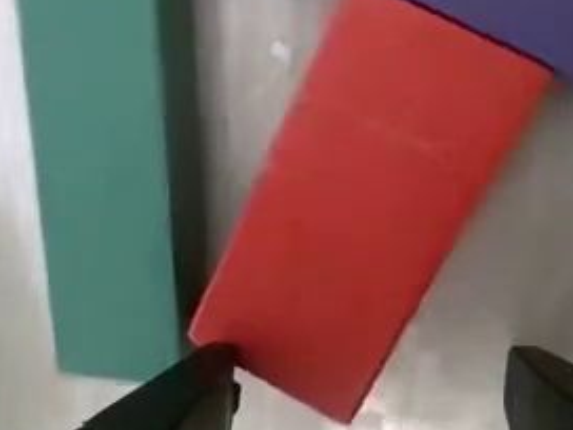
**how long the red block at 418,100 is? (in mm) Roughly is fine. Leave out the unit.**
58

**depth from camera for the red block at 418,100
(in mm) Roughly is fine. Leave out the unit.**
91

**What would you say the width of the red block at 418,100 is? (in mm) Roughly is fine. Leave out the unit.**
29

